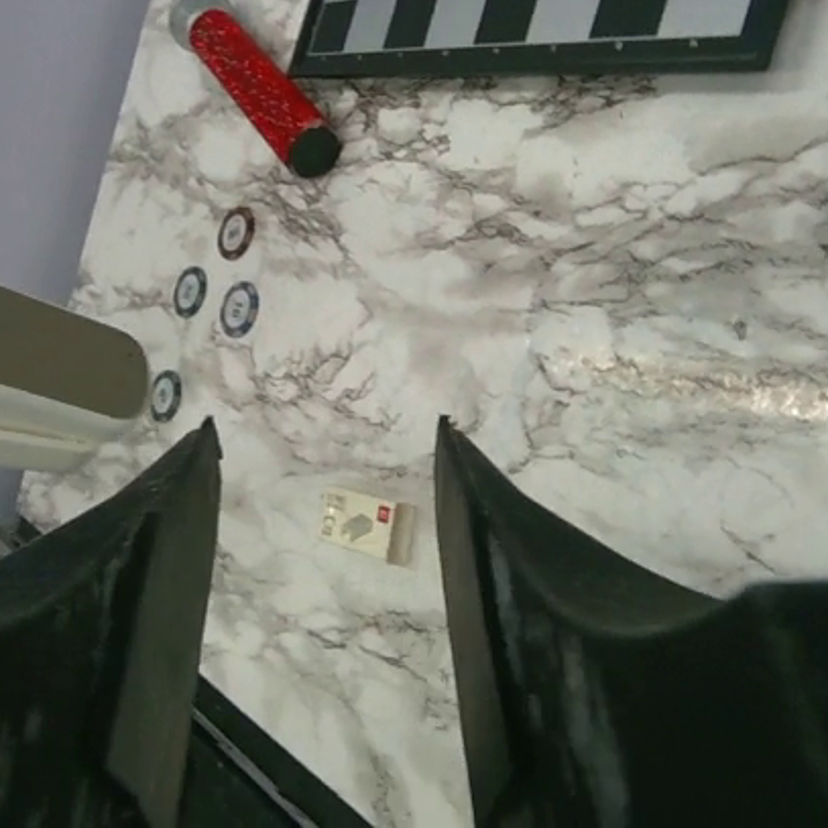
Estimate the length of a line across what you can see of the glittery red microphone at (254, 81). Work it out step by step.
Physical size ≈ 3.7 cm
Endpoints: (234, 100), (274, 65)
Size in the image = √((274 - 234)² + (100 - 65)²) = 53 px
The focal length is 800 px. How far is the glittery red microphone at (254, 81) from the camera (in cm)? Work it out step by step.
Distance from the camera = focal length × physical size / size in the image = 800 × 3.7 / 53 = 55.8 cm
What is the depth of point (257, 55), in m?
0.550
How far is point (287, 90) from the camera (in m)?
0.518
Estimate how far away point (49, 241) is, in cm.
76.4
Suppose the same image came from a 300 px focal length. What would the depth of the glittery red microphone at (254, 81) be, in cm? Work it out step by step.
Distance from the camera = focal length × physical size / size in the image = 300 × 3.7 / 53 = 20.9 cm
